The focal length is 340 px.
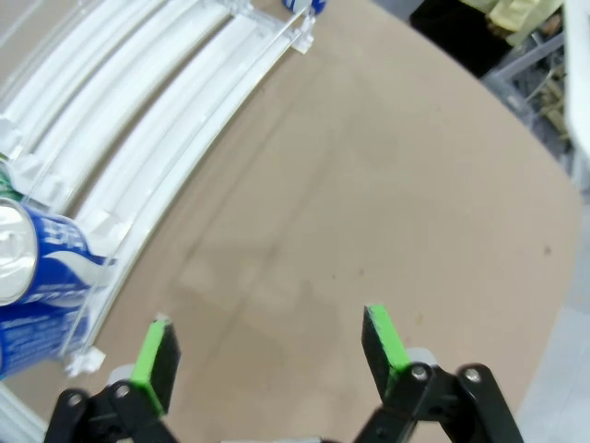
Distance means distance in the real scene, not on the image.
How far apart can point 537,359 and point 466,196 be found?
0.193 m

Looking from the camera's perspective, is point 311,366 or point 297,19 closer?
point 311,366

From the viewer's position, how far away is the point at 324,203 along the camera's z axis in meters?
0.291

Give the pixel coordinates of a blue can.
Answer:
(37, 268)

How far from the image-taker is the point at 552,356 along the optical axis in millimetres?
265

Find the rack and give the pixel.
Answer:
(158,149)

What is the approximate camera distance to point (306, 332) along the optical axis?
10.83 inches

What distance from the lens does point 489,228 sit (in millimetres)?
289

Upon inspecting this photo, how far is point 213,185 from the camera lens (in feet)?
0.960

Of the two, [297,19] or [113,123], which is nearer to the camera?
[113,123]

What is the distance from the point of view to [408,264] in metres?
0.284

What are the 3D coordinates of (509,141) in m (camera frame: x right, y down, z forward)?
(0.241, -0.098, 0.304)

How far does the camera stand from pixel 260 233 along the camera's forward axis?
0.286 m

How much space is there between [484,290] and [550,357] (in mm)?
127

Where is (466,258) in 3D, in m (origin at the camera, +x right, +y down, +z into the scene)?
(0.166, 0.026, 0.285)

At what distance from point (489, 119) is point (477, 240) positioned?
13.8 centimetres

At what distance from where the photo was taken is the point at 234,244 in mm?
285

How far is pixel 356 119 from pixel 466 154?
11.8cm
